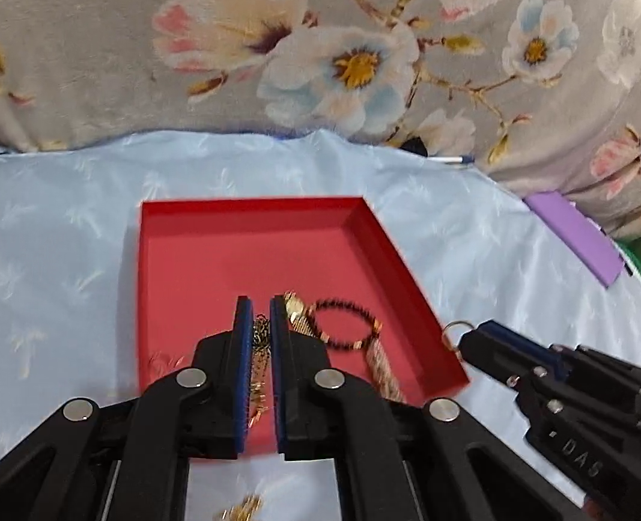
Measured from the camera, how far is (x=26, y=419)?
191 millimetres

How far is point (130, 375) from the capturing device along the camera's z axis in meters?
0.251

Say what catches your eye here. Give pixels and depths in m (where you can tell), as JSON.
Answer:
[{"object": "pale blue palm-print cloth", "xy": [20, 289], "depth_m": 0.257}, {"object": "gold chain", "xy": [260, 361]}]

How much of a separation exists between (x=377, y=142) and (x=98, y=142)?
1.391 feet

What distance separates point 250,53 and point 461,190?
1.156 feet

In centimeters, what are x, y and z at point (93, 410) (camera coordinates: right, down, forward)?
(-4.3, 3.2, 6.0)

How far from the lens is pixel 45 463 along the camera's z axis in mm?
47

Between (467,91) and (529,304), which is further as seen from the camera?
(467,91)

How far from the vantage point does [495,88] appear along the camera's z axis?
0.500 metres

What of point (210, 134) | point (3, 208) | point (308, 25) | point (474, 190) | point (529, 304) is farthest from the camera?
point (474, 190)

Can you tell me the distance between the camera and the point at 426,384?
31.4 centimetres

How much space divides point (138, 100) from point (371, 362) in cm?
40.9

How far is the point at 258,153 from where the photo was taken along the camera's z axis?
1.538ft

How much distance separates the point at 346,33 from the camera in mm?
391

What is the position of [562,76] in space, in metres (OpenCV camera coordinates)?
(0.447, -0.296, 0.493)

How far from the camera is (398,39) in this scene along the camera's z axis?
0.411 metres

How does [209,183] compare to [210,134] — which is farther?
[210,134]

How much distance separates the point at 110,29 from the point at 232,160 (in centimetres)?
22.6
